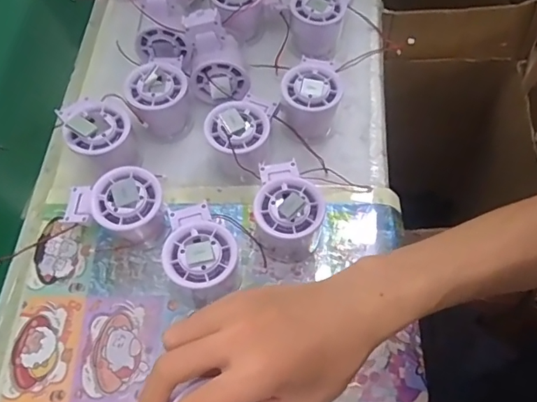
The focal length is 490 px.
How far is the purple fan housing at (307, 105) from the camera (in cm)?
48.6
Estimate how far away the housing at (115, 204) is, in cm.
43.2
